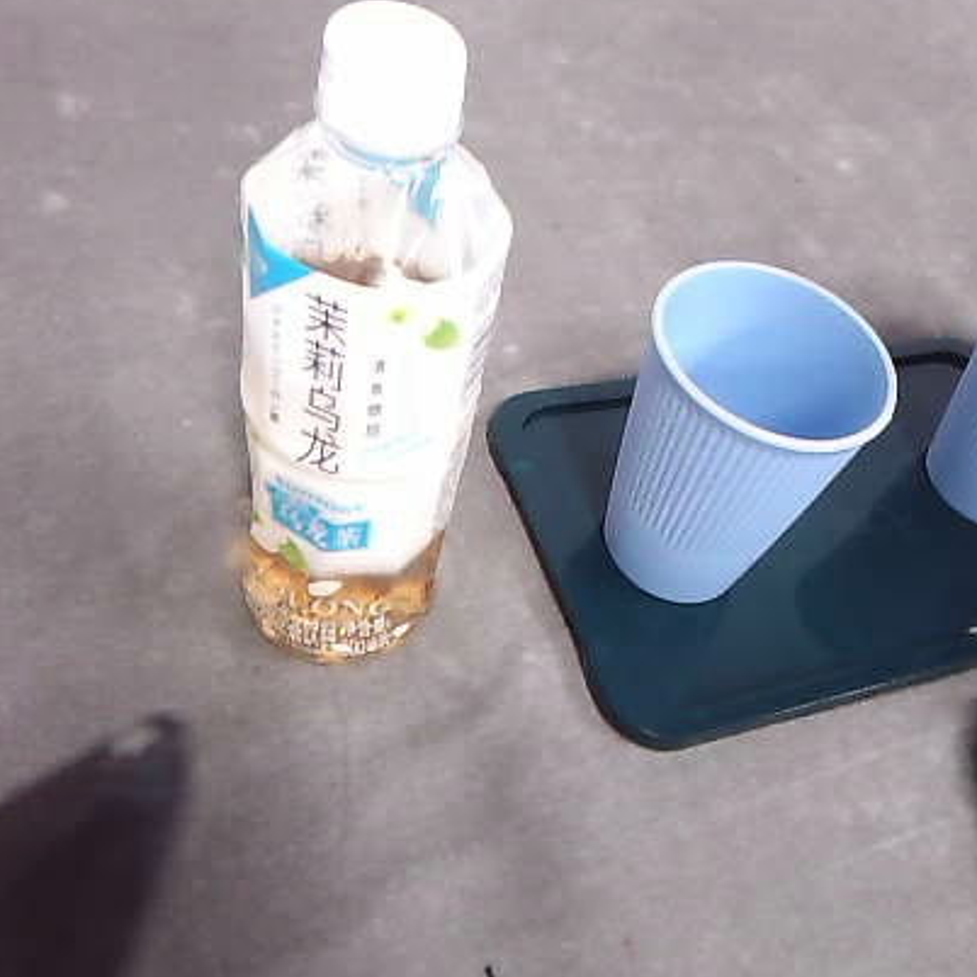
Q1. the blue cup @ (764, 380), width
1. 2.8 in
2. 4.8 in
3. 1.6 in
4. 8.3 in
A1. 1

